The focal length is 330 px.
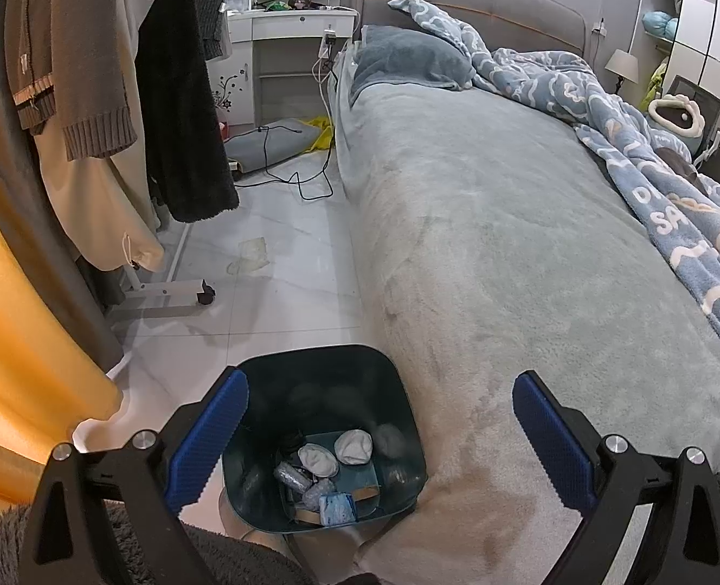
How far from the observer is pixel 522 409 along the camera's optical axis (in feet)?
0.32

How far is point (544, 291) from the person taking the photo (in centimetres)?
28.4

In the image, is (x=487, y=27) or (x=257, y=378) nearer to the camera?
(x=257, y=378)

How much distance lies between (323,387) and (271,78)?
168.8cm

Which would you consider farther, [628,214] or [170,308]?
[170,308]

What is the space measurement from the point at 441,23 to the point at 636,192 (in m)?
1.09

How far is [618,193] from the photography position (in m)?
0.48

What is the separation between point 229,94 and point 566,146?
1.49 metres

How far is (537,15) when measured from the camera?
121.6 cm

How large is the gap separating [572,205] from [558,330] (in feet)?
0.90

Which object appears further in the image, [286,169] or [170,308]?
[286,169]

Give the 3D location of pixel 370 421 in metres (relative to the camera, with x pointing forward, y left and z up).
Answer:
(0.546, -0.016, -0.223)

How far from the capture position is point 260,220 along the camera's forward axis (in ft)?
3.48

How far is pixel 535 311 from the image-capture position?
0.27 metres

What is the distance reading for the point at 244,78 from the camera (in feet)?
4.25

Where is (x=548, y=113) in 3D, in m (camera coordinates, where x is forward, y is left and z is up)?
(0.859, -0.624, 0.592)

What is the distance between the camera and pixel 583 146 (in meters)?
0.67
